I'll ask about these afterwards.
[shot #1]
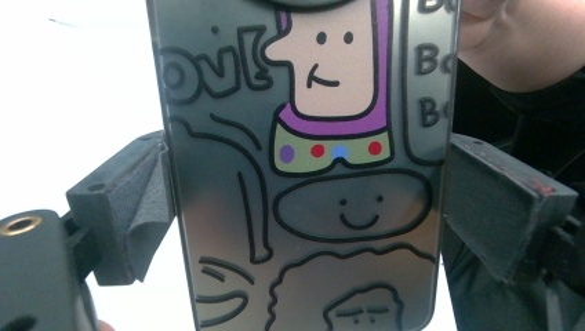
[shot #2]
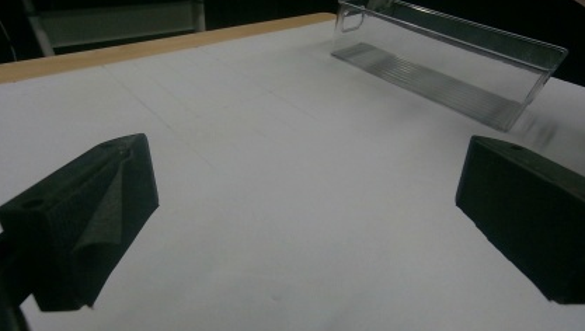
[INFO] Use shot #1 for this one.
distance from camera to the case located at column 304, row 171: 77 millimeters
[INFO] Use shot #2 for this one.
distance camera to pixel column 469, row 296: 180 millimeters
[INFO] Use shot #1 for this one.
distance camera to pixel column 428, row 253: 87 millimeters
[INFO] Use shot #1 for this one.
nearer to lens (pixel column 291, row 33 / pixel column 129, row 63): pixel column 291, row 33
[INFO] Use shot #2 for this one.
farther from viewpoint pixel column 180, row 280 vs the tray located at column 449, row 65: the tray located at column 449, row 65
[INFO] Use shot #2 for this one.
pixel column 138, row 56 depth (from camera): 414 millimeters
